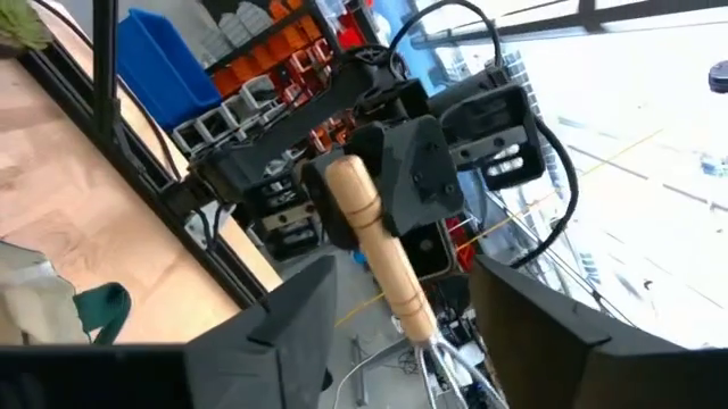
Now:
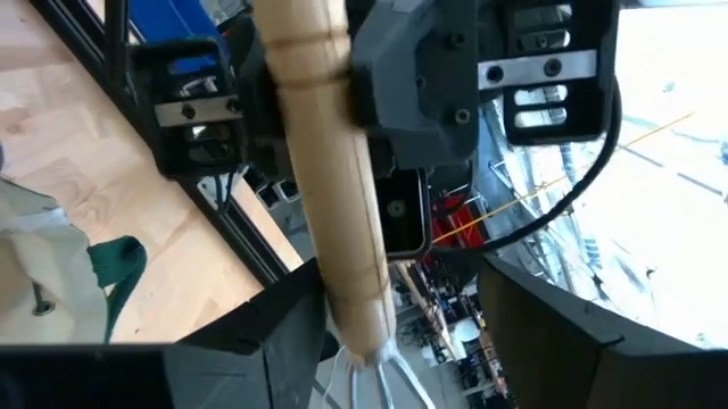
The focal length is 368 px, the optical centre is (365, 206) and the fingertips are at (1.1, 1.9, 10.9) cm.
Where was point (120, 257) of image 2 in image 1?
[104, 303]
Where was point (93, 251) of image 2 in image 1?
[79, 299]
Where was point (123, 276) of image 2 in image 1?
[108, 320]
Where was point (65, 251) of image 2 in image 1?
[52, 301]
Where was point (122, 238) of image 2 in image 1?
[107, 284]
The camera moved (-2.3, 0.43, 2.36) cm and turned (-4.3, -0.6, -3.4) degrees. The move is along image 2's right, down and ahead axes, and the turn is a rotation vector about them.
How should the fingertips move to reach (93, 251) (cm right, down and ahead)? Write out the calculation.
Same point in image 1: (79, 299)
Lens distortion: small
Corrected for the turn = (79, 299) rotated by (4.3, 0.6, 3.4) degrees = (85, 253)
Parallax in x = 85 - 93 = -8 px, too small to triangulate
Estimated depth: about 21.5 cm
Right of the camera: about -16.1 cm
Down from the camera: about 2.7 cm
From the fingertips = (right, down, depth) - fingertips = (-16.1, 2.7, 21.5) - (1.1, 1.9, 10.9) = (-17.2, 0.8, 10.6) cm
Would the fingertips close on that exact spot? no
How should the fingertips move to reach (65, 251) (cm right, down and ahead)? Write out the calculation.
Same point in image 1: (52, 301)
Lens distortion: small
Corrected for the turn = (52, 301) rotated by (4.3, 0.6, 3.4) degrees = (59, 253)
Parallax in x = 59 - 65 = -6 px, too small to triangulate
Estimated depth: about 20.9 cm
Right of the camera: about -17.3 cm
Down from the camera: about 2.6 cm
From the fingertips = (right, down, depth) - fingertips = (-17.3, 2.6, 20.9) - (1.1, 1.9, 10.9) = (-18.4, 0.7, 10.0) cm
Would the fingertips close on that exact spot? no
